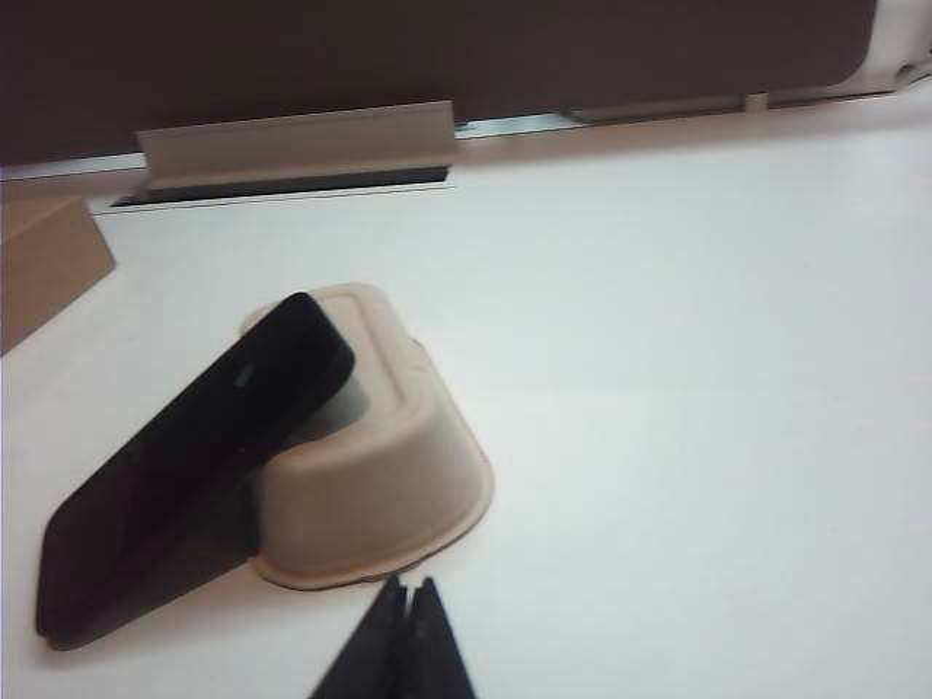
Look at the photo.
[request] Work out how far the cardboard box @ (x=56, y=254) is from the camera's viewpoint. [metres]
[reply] The cardboard box @ (x=56, y=254) sits about 0.521 metres away.
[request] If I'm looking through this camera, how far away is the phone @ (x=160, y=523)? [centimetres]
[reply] I'd estimate 25.9 centimetres.
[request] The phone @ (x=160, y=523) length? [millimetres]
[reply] Roughly 162 millimetres at its longest.
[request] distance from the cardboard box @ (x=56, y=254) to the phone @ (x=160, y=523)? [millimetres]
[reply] Just about 362 millimetres.
